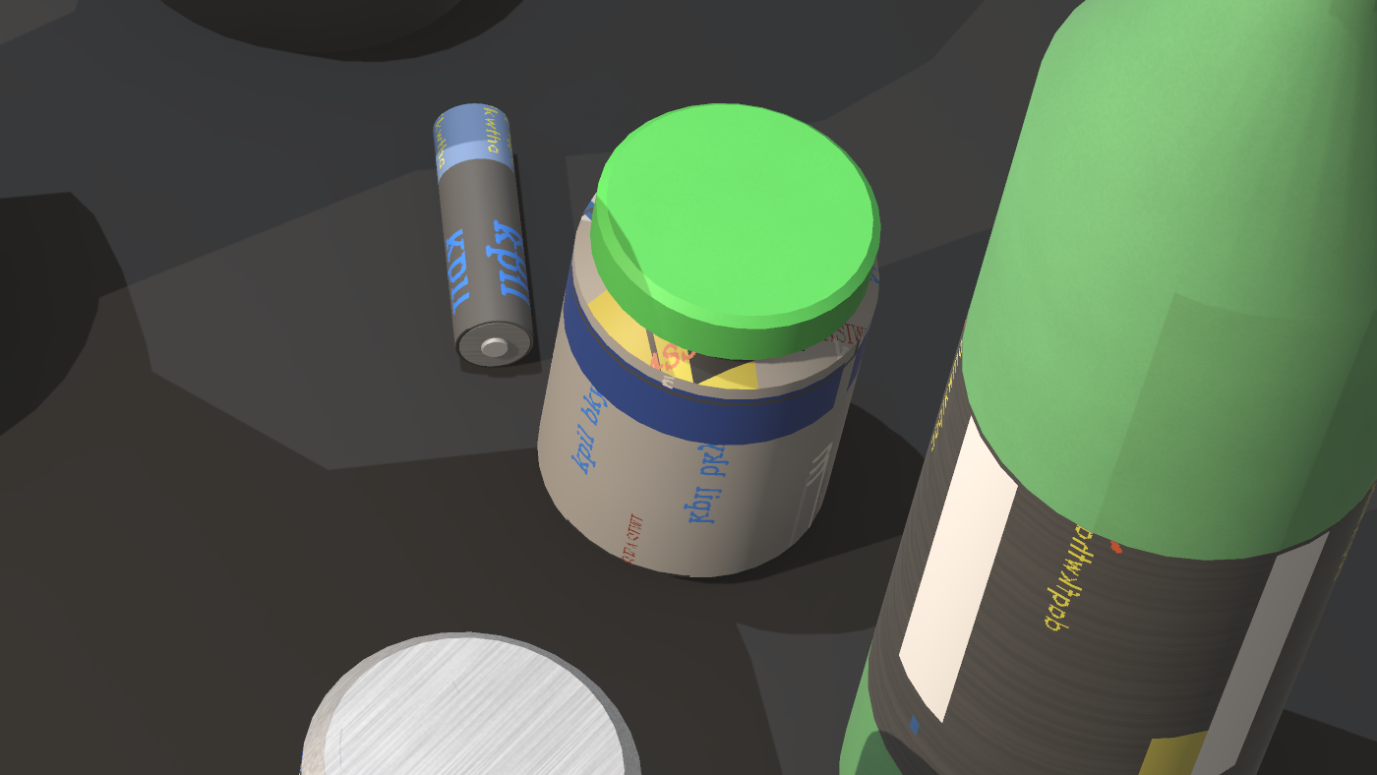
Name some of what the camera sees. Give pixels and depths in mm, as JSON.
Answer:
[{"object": "jar", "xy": [709, 340], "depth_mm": 1111}]

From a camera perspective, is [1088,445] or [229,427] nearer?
[1088,445]

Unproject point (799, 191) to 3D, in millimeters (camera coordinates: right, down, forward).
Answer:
(24, -42, 1128)

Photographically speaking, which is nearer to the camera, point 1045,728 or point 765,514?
point 1045,728

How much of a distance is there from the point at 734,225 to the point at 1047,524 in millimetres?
133

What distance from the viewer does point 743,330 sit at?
110.7 centimetres

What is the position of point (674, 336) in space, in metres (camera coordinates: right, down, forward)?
(-0.003, -0.011, 1.113)

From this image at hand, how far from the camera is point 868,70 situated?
4.204 ft

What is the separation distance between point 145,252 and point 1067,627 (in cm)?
28.2

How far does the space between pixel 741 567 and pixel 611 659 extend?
37 millimetres

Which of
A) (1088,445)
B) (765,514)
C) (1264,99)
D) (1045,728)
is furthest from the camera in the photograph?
(765,514)

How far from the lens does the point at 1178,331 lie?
0.959 metres

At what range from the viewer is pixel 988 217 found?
1.259 meters

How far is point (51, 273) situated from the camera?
1.210 metres

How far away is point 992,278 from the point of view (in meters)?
1.006

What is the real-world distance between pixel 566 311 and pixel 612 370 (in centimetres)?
2.4

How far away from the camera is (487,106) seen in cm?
123.5

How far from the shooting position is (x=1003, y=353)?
3.295 ft
